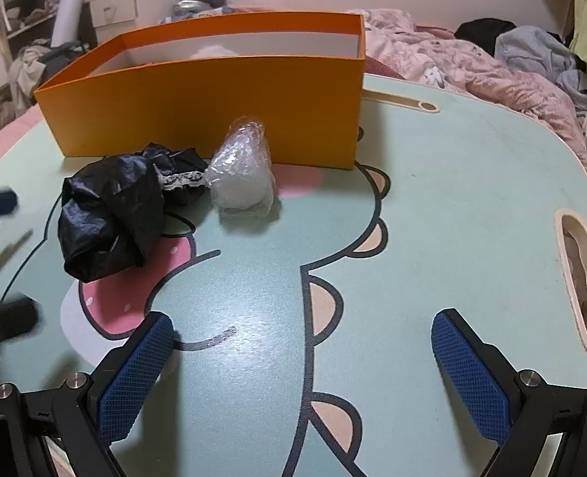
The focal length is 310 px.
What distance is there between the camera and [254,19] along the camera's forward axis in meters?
0.208

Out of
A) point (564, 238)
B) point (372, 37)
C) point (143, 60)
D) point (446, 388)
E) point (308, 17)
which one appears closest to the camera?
point (446, 388)

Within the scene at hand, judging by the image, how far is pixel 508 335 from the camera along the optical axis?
4.15 inches

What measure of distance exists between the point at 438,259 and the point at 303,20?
0.210 meters

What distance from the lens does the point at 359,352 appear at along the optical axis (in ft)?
0.357

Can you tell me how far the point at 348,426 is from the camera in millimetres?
91

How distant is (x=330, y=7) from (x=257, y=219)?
1430 millimetres

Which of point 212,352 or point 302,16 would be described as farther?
point 302,16

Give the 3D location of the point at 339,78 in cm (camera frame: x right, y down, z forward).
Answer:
(2.1, -7.4, 12.7)

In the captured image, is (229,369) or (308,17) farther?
(308,17)

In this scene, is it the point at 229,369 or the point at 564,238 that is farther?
the point at 564,238

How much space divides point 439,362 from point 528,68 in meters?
1.152

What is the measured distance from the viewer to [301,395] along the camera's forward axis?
100mm

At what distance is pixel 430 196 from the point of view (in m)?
0.158

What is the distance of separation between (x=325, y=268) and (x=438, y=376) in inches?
2.62

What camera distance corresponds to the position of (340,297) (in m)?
0.124

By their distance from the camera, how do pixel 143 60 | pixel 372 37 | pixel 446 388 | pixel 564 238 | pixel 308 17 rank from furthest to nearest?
pixel 372 37, pixel 143 60, pixel 308 17, pixel 564 238, pixel 446 388

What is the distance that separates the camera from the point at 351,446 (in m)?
0.087

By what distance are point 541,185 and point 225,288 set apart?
0.215m

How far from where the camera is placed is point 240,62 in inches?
4.97

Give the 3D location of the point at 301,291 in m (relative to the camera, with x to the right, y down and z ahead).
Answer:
(0.003, 0.022, 0.126)

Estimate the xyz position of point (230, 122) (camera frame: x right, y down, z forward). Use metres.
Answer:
(-0.035, -0.063, 0.156)

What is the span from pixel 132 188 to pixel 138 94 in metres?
0.069
